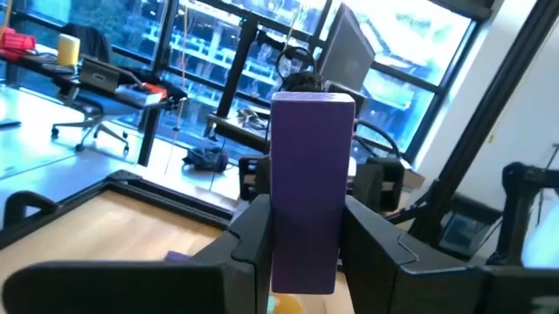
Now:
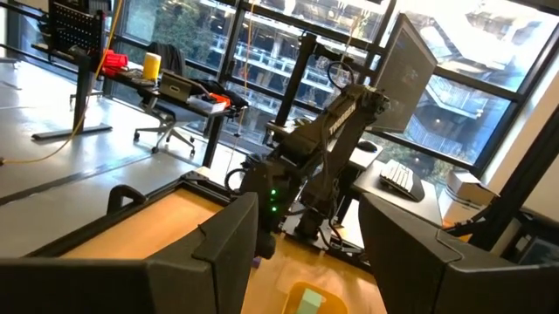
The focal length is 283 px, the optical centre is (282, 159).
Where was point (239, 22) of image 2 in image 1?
[174, 7]
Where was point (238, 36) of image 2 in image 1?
[174, 22]
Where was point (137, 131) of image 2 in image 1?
[55, 126]
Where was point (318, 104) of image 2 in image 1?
[261, 95]
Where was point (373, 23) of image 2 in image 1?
[312, 17]
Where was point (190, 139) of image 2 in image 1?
[123, 135]
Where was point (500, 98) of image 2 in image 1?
[425, 91]
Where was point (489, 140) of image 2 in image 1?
[417, 130]
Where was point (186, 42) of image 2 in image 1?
[114, 27]
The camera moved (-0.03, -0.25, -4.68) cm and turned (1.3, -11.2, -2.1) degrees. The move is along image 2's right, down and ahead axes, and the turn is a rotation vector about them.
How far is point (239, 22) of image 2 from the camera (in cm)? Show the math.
In image 1: (174, 7)
Lens distortion: small
Without the rotation = (174, 7) rotated by (-1.3, 11.2, 2.1) degrees = (240, 20)
Disparity in y = 20 - 22 = -2 px, too small to triangulate
Depth ≈ 343.8 cm
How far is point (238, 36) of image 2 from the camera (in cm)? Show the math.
In image 1: (174, 22)
Lens distortion: small
Without the rotation = (174, 22) rotated by (-1.3, 11.2, 2.1) degrees = (239, 34)
Disparity in y = 34 - 36 = -2 px, too small to triangulate
Depth ≈ 352.5 cm
